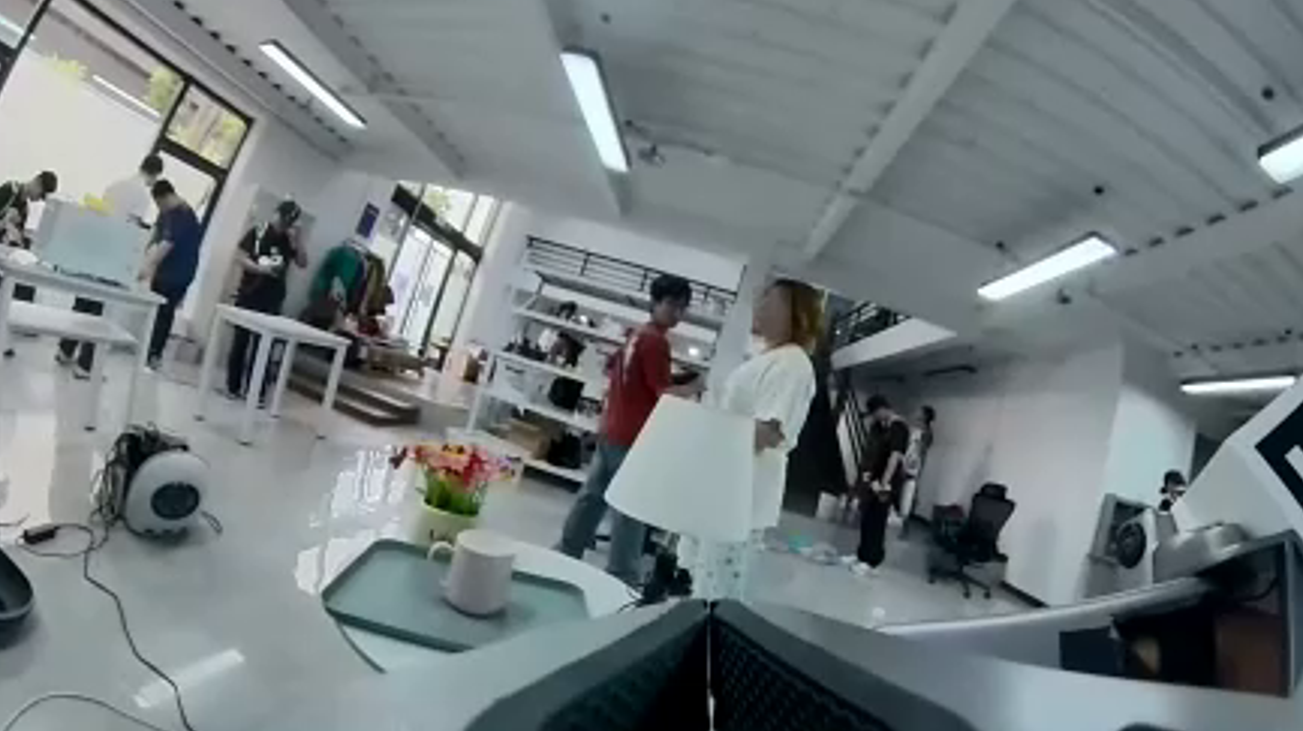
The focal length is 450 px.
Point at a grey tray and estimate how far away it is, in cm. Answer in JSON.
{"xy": [386, 591], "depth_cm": 48.7}
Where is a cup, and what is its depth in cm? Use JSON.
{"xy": [479, 558], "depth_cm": 51.6}
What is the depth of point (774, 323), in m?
1.599
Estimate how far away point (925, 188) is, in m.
2.797
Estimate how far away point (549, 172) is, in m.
4.107
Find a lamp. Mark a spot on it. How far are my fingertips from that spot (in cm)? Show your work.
Where the fingertips would meet: pixel (739, 593), depth: about 11.0 cm
Lamp: pixel (687, 467), depth: about 59.0 cm
Ahead = object depth - fingertip depth = 59.0 - 11.0 = 48.0 cm
Right of the fingertips: about -3.5 cm
Down from the fingertips: about 5.7 cm
Straight-line distance = sqrt(ahead^2 + right^2 + down^2) = sqrt(48.0^2 + (-3.5)^2 + 5.7^2) = 48.5 cm
